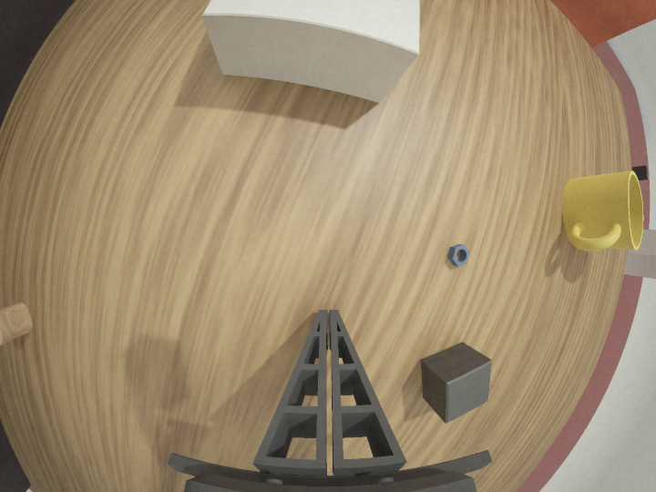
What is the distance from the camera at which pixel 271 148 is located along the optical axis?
5.48 inches

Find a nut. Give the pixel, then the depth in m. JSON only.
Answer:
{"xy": [462, 255], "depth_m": 0.160}

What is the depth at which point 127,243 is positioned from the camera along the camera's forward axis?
12.8cm

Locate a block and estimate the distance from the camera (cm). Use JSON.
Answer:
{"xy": [456, 381], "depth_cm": 12.8}

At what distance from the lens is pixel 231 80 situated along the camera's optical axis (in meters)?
0.132

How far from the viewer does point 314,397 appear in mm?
152

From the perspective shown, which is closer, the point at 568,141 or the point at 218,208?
the point at 218,208

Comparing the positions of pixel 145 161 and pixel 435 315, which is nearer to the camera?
pixel 145 161

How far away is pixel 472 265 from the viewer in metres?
0.164

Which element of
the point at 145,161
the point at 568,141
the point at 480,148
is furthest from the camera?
the point at 568,141

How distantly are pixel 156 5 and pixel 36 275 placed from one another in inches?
9.20

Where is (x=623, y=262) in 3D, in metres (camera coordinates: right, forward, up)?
(0.473, 0.225, -0.027)

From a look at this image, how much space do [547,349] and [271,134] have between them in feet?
1.034

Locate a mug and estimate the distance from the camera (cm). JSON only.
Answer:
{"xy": [604, 211], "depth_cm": 13.3}

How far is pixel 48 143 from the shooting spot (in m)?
0.108

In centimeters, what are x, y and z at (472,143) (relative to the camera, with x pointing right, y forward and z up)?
(10.4, 16.0, 7.4)

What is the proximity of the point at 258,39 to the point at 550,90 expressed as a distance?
0.971ft

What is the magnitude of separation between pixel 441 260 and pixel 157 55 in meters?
0.242

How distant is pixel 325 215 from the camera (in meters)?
0.146

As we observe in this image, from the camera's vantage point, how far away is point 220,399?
0.467 ft
